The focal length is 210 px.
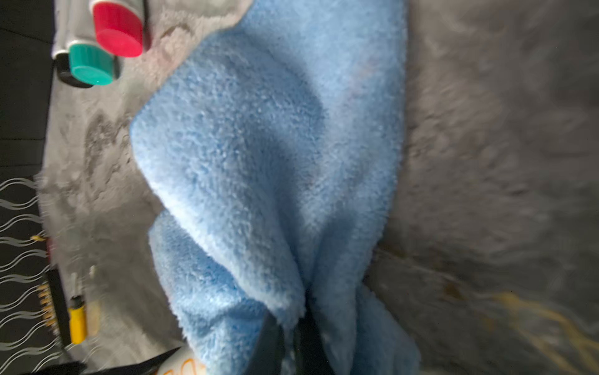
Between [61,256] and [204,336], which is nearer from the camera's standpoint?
[204,336]

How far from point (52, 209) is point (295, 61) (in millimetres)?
584

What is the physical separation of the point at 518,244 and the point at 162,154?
0.12 meters

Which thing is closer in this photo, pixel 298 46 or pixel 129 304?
pixel 298 46

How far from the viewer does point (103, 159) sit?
238mm

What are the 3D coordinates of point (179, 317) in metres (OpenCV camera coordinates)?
(-0.053, 0.059, 0.099)

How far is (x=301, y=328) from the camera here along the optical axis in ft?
0.24

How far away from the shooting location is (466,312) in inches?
2.94

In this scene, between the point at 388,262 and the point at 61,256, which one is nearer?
the point at 388,262

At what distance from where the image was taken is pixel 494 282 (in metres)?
0.07

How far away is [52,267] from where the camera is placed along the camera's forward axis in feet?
1.54

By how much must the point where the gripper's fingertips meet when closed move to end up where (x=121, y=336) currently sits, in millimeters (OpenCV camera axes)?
(-220, 133, 175)

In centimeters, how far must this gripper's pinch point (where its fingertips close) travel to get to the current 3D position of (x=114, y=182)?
24.1

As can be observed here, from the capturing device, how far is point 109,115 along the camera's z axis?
21.8cm

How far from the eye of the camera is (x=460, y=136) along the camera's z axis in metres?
0.07

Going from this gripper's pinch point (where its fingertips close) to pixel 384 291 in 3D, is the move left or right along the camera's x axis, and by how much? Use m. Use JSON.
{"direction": "right", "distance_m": 0.039}

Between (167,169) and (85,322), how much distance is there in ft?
1.55

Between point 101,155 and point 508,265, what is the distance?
1.124 ft

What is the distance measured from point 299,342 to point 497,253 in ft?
0.23

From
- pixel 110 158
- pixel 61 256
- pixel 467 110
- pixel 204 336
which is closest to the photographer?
pixel 467 110

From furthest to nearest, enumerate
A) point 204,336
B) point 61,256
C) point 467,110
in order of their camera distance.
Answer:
point 61,256 → point 204,336 → point 467,110

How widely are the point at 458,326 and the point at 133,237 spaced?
0.864 ft

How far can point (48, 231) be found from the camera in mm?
455

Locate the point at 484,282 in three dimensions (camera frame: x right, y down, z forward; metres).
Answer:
(0.066, 0.031, 0.071)

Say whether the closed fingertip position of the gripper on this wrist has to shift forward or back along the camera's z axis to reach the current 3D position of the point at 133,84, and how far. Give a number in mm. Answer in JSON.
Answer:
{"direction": "forward", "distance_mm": 89}

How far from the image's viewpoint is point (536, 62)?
60 mm

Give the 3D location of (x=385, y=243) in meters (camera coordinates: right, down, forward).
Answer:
(0.039, 0.023, 0.087)
